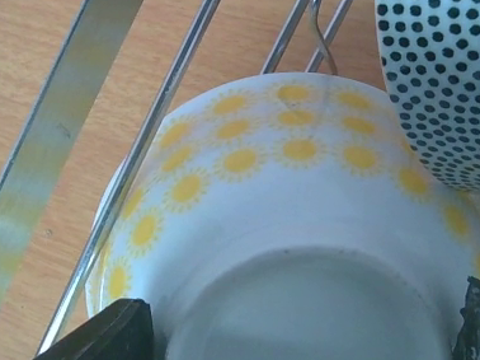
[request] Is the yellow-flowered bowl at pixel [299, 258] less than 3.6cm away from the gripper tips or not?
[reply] Yep
